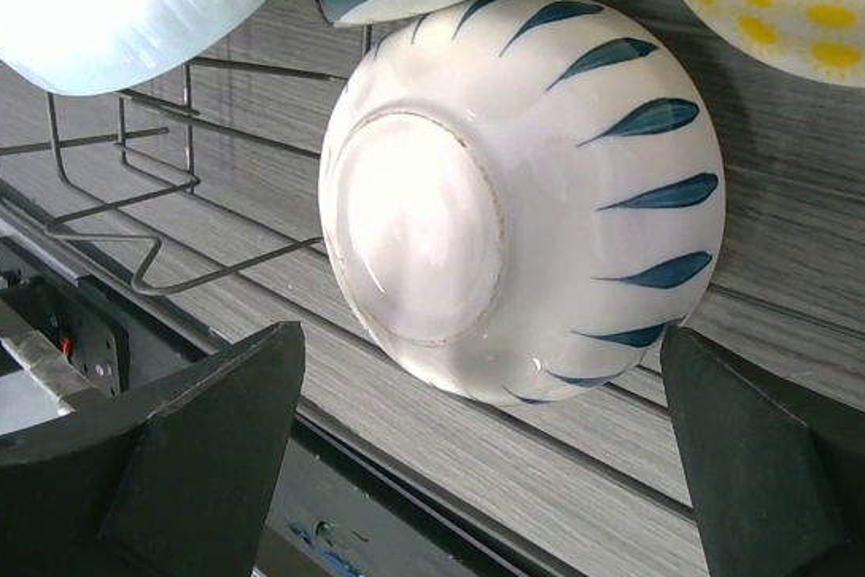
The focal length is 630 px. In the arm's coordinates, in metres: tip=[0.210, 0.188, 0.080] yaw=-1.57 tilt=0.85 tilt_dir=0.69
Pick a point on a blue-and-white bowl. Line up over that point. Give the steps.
Blue-and-white bowl: pixel (522, 182)
Spot straight below the gripper: (478, 336)
Error right in the picture ≈ 0.018 m
Error up in the picture ≈ 0.039 m
Picture right, in the arm's axes = (cos(yaw), sin(yaw)) = (cos(-1.57), sin(-1.57)) = (0.001, -1.000)
Picture up, in the arm's axes = (-sin(yaw), cos(yaw)) = (1.000, 0.001)
Move = error right × picture right + error up × picture up = 0.018 × (0.001, -1.000) + 0.039 × (1.000, 0.001) = (0.039, -0.018) m
Target = tip + move = (0.210, 0.188) + (0.039, -0.018) = (0.249, 0.170) m
Distance to move = √(0.039² + (-0.018)²) = 0.043 m
Lined up before the move (within 0.02 m)? 0.043 ≥ 0.02, so no
